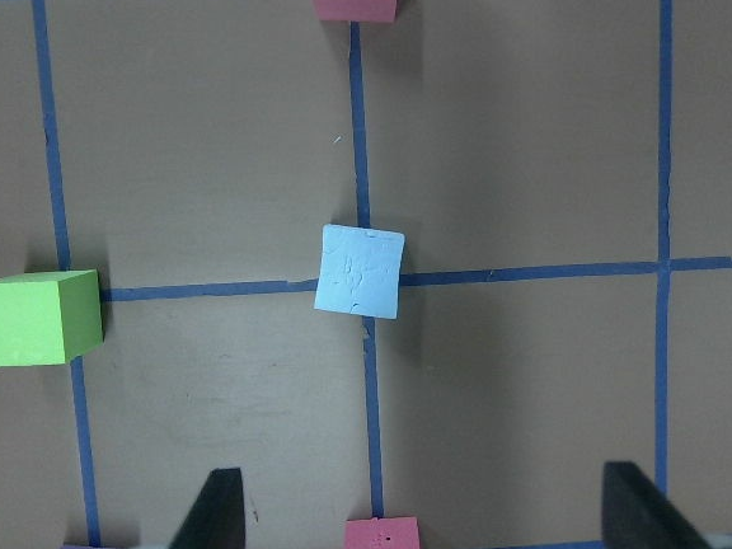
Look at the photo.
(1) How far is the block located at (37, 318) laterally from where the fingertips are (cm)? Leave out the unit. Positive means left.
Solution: 25
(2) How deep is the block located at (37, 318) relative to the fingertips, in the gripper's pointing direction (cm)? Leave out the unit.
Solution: 25
